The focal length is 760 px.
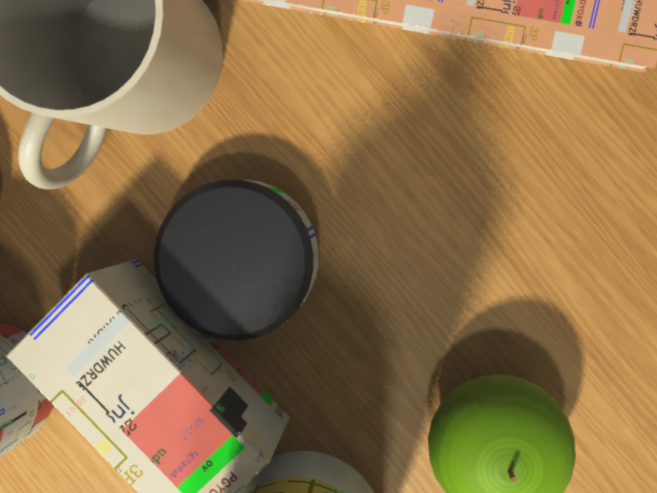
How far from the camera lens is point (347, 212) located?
0.422 metres

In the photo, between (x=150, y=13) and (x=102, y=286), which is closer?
(x=102, y=286)

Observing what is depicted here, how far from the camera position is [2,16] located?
34.8 centimetres

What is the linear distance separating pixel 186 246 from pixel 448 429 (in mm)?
161

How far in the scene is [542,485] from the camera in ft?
1.182

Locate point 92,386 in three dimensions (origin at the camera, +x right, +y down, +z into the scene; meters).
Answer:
(-0.114, 0.067, 0.366)

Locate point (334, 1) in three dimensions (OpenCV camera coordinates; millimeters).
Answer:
(3, -128, 398)

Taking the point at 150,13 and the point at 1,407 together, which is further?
the point at 150,13

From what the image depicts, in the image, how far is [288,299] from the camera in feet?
1.291

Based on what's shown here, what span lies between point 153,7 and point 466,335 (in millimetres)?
250

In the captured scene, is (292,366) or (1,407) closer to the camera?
(1,407)

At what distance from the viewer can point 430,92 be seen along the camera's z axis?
413mm

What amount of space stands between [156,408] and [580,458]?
233mm

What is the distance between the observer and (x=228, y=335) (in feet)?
1.308

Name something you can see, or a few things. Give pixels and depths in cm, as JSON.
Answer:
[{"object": "can", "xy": [235, 259], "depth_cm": 39.4}, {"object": "box", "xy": [151, 394], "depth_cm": 36.4}, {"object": "mug", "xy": [91, 55], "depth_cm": 42.3}]

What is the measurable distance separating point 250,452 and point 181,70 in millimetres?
183

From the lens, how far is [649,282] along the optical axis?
0.412 meters

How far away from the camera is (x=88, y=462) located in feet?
1.467
